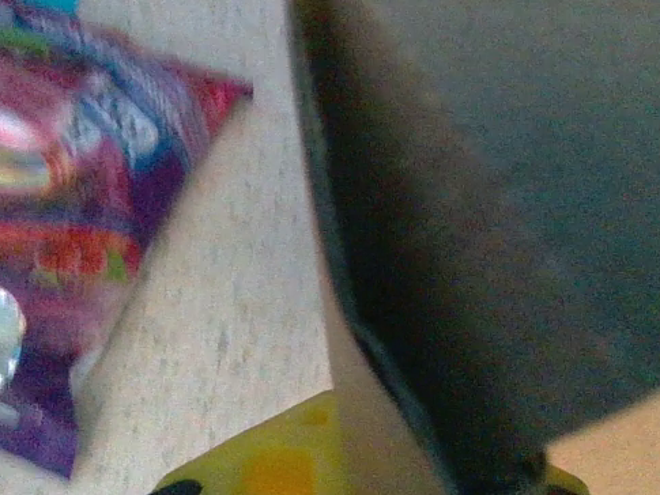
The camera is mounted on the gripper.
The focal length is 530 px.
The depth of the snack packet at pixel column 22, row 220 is 7 inches.
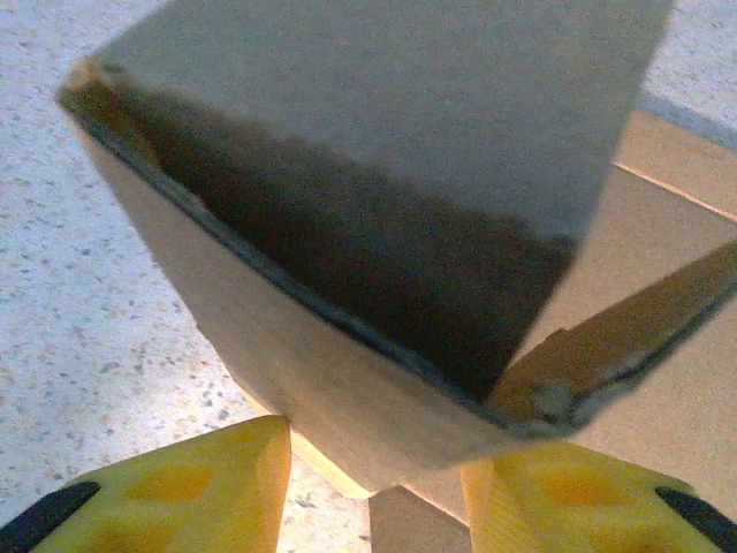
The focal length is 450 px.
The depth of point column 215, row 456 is 3 inches.
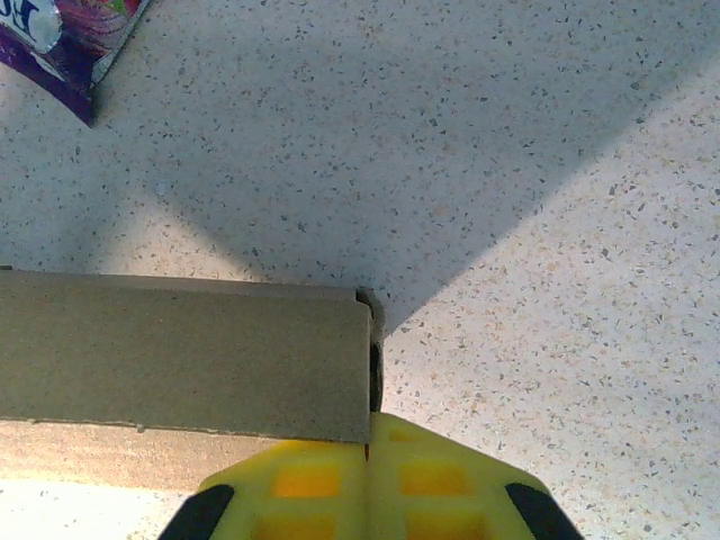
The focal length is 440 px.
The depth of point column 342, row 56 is 10 inches.
